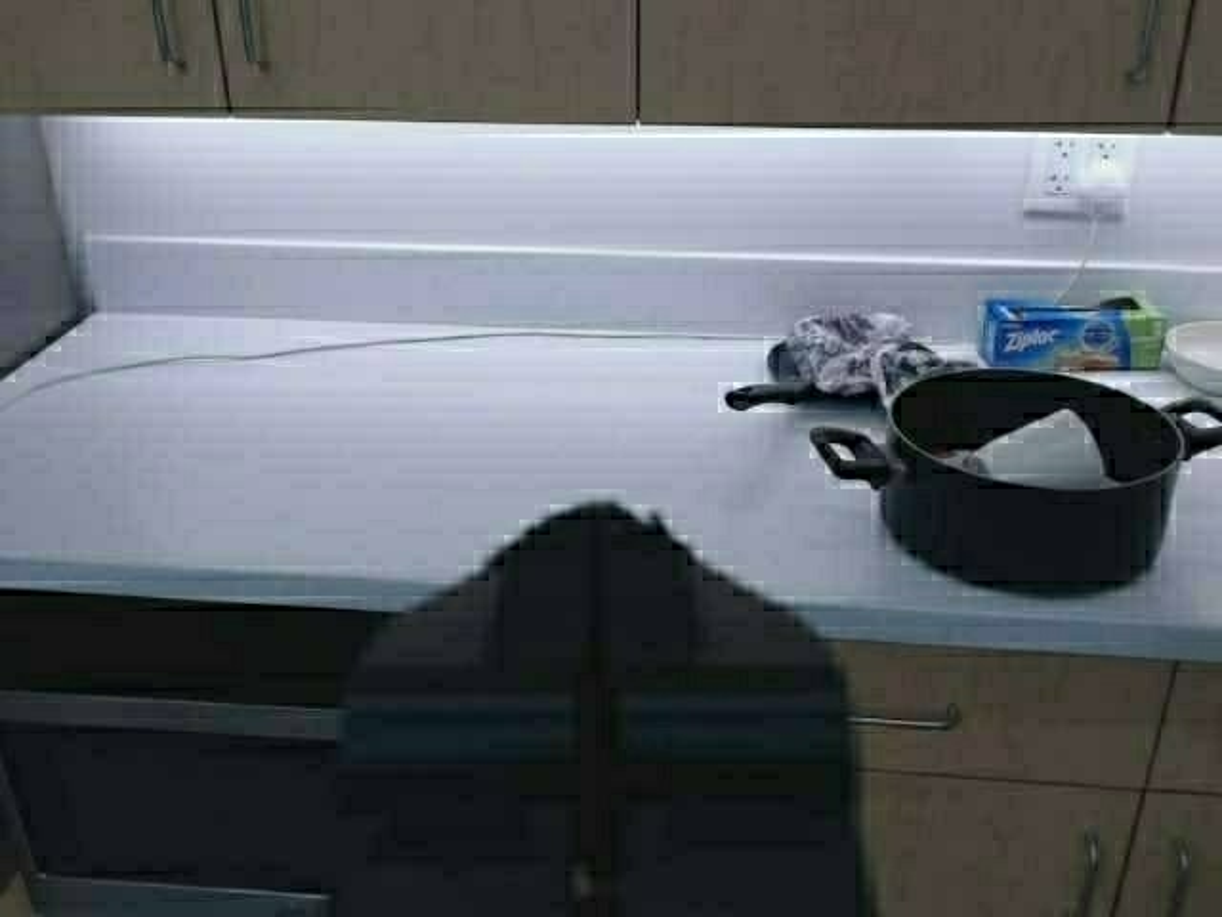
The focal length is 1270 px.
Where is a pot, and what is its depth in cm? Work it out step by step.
Pixel: (986, 530)
Edge pixels: (814, 444), (1168, 504)
Size in the image = sqrt((1168 - 814)^2 + (504 - 444)^2) = 359 px
True size: about 27.0 cm
Distance from the camera = focal length * true size / size in the image = 1270 * 27.0 / 359 = 95.5 cm
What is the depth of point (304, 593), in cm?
101.8
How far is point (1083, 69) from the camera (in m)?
0.996
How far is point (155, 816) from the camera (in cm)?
121.6
